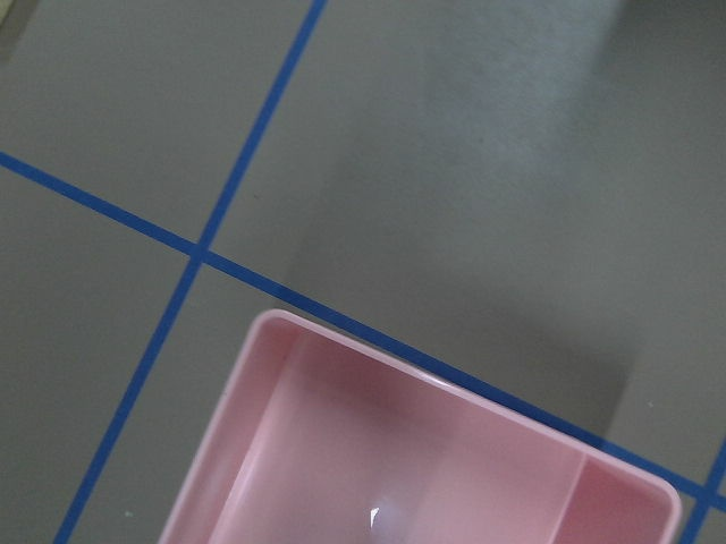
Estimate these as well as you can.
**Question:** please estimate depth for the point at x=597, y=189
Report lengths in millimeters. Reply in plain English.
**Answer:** Relative to the camera, the point at x=597, y=189 sits at a depth of 386 mm.

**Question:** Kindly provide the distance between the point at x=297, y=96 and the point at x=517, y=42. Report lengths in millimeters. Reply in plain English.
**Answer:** A string stretched from the point at x=297, y=96 to the point at x=517, y=42 would measure 172 mm.

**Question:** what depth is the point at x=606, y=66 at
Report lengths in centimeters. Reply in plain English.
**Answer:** From the viewpoint of this photo, the point at x=606, y=66 is 39.1 cm away.

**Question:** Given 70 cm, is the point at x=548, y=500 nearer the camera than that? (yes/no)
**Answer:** yes

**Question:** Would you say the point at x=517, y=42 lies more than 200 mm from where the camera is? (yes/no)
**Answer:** yes

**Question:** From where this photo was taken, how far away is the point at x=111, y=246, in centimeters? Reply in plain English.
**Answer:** In camera coordinates, the point at x=111, y=246 has a depth of 40.5 cm.

